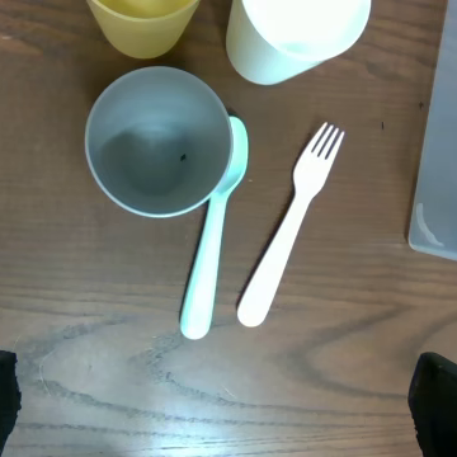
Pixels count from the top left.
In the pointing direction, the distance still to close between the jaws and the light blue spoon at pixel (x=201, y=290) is 17.9 cm.
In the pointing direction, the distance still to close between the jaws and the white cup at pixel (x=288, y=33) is 17.2 cm.
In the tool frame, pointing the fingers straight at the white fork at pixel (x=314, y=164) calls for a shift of 8.0 cm right and 2.0 cm down.
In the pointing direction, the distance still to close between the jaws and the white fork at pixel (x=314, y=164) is 23.0 cm.
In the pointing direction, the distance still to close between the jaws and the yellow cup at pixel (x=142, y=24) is 17.3 cm.
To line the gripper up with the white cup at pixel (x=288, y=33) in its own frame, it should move 4.3 cm right and 7.0 cm up.
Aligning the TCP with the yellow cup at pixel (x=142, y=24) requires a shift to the left.
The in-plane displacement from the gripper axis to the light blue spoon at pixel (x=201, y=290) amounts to 0.5 cm left and 9.9 cm down.
